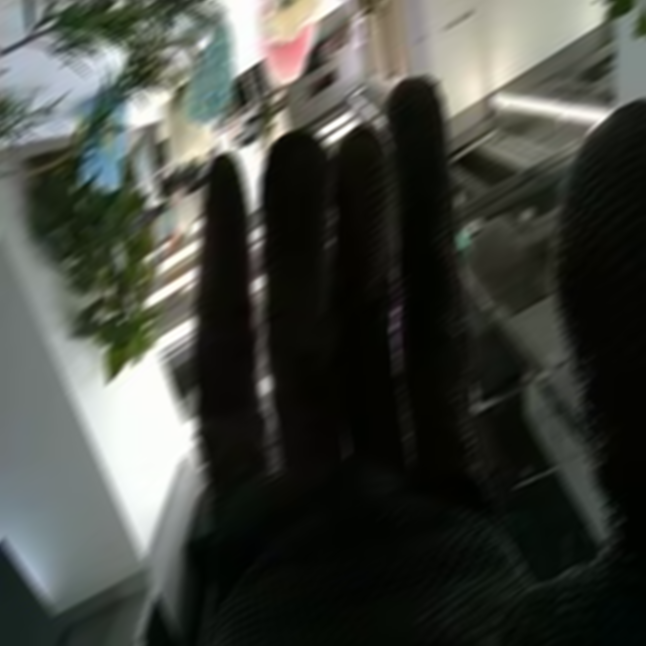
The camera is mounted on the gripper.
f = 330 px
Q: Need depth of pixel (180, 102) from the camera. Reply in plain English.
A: Roughly 29.5 cm.
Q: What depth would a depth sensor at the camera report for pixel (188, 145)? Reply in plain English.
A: 29.7 cm from the camera.
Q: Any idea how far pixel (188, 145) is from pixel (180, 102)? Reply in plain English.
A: They're about 2.3 cm apart.
